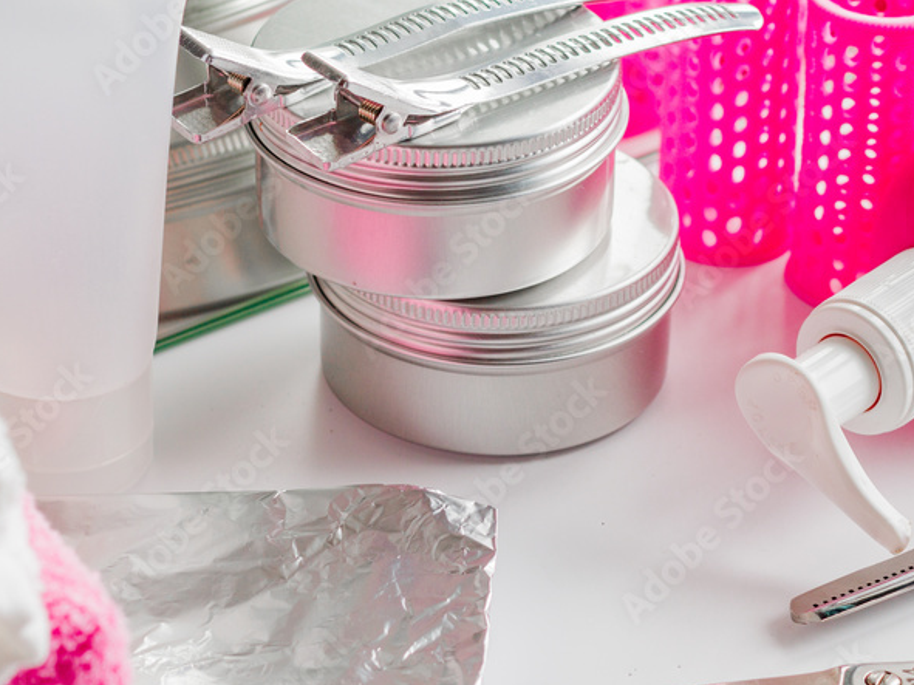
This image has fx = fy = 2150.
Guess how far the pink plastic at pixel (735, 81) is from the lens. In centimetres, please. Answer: It's about 46.6 centimetres away.
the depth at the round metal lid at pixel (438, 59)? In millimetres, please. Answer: The round metal lid at pixel (438, 59) sits about 410 millimetres away.
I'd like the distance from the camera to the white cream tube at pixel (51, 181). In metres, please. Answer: Its depth is about 0.389 metres.
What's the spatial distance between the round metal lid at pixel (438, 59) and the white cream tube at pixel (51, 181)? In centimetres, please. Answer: The distance is about 7.6 centimetres.
